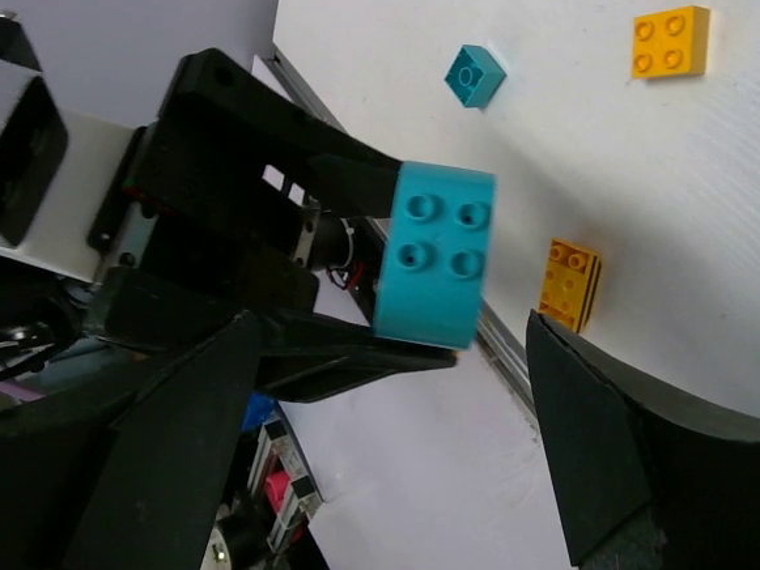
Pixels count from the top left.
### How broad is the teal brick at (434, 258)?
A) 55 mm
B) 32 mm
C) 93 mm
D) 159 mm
B) 32 mm

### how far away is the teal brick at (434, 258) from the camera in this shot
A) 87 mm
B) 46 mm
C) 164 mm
C) 164 mm

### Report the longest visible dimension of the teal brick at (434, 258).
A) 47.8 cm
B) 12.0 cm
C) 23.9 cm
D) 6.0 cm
D) 6.0 cm

